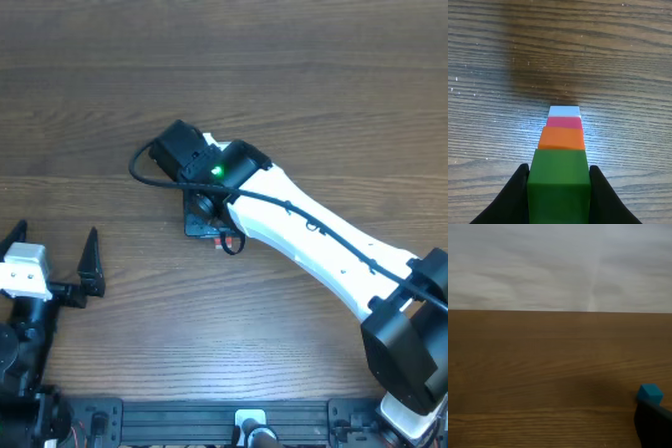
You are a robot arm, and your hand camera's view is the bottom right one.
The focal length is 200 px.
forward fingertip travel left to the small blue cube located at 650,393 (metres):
0.186
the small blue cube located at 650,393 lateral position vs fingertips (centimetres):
17.2 to the right
